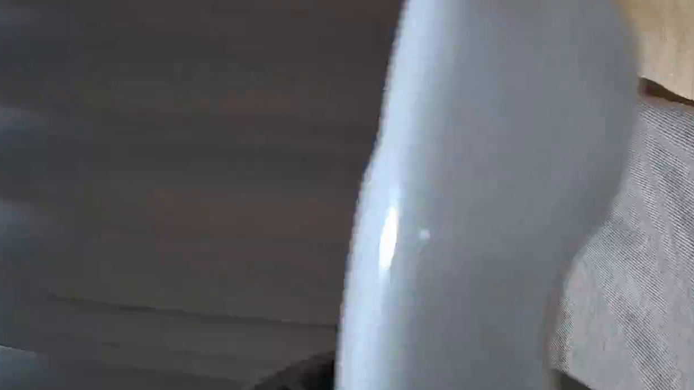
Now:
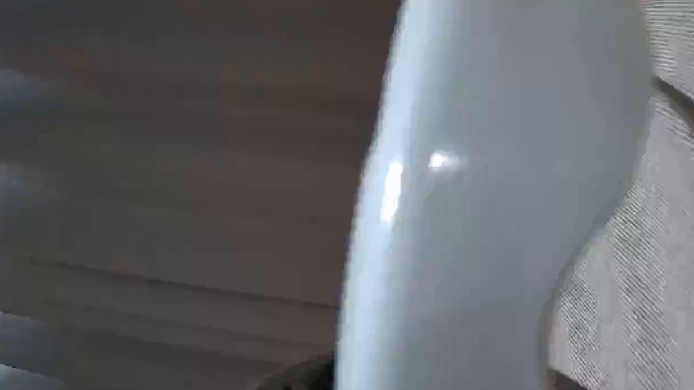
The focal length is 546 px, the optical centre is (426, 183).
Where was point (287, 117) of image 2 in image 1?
[292, 144]
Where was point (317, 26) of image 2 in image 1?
[318, 52]
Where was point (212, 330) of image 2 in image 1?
[223, 357]
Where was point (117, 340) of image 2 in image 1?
[126, 371]
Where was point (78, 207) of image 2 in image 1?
[81, 240]
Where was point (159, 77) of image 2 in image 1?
[159, 108]
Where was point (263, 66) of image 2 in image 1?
[265, 94]
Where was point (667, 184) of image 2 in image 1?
out of view
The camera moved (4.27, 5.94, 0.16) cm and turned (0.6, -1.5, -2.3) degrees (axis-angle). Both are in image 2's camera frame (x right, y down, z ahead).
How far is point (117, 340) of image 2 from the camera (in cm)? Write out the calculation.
Match in image 1: (126, 371)
Lens distortion: too large to triangulate
Estimated depth ≈ 129.8 cm
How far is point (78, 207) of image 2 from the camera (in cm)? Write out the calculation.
Match in image 1: (81, 240)
Lens distortion: too large to triangulate
Estimated depth ≈ 121.2 cm
